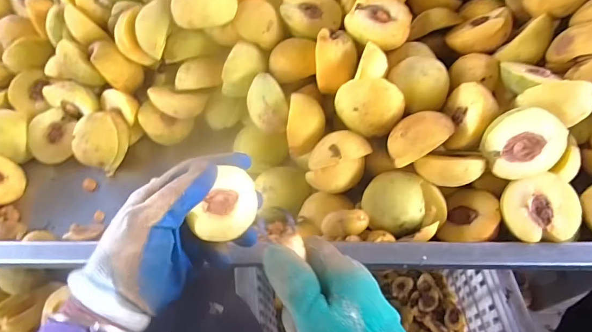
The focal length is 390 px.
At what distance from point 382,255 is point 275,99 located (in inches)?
7.44

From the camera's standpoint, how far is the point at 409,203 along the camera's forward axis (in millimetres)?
361

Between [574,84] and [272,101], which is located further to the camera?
[272,101]

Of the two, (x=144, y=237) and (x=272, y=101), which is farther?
(x=272, y=101)

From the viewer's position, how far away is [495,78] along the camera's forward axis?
389 mm

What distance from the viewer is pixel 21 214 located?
482 millimetres

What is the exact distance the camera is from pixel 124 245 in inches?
10.26

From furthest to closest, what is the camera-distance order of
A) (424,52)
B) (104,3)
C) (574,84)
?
(104,3) → (424,52) → (574,84)

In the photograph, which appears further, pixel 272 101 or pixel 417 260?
pixel 272 101

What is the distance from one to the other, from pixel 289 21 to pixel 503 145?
0.850 ft

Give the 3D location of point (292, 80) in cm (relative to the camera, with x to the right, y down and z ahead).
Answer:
(-0.3, -9.5, 43.6)

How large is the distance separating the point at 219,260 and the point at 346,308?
0.418 ft

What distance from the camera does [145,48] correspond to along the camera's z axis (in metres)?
0.46

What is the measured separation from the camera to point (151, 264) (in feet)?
0.88

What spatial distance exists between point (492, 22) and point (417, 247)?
0.823ft

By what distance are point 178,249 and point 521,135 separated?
0.974ft

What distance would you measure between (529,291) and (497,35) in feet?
1.84

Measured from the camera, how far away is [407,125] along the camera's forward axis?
362 millimetres

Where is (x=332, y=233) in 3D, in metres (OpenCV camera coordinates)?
(0.036, 0.066, 0.378)

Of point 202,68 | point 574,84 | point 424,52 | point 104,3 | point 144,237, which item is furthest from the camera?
point 104,3

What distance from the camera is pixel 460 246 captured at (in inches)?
13.24

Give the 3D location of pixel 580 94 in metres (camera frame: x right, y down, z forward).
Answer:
(0.244, -0.062, 0.324)

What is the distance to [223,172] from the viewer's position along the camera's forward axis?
12.68 inches
